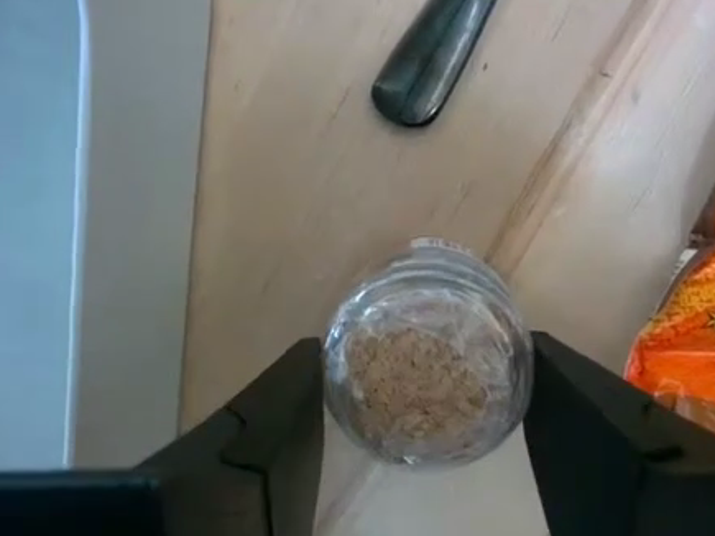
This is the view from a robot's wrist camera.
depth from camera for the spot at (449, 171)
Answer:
140 millimeters
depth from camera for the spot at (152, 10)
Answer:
114 millimeters
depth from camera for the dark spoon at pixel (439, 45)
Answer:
134 millimeters
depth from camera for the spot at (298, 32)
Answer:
140 millimeters
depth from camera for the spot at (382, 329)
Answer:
88 millimeters
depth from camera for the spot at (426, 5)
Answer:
134 millimeters
